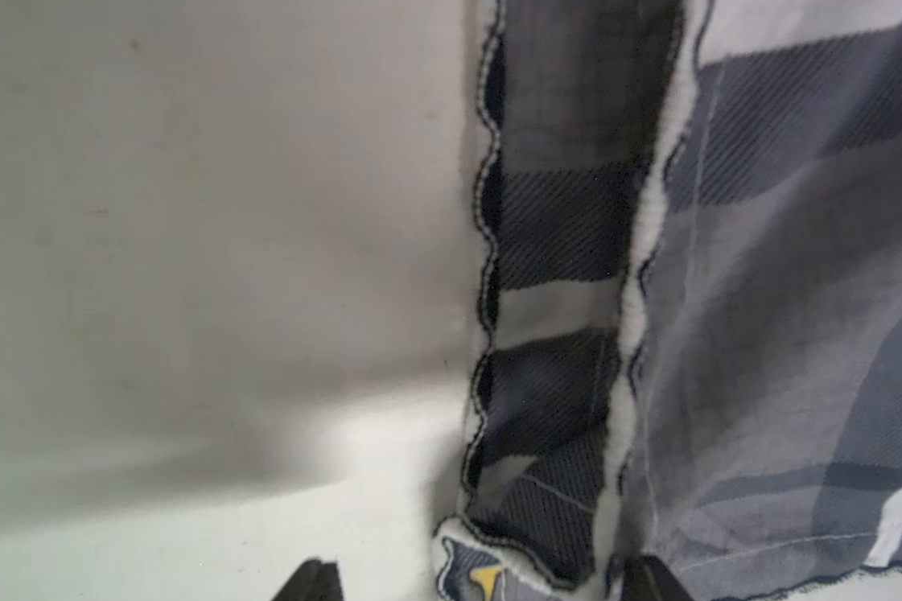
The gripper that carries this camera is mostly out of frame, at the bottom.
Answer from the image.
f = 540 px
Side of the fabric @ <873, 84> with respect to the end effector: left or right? right
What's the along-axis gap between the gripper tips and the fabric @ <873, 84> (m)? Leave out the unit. 0.032
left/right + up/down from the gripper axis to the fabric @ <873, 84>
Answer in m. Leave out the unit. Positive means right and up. 0.064, 0.074
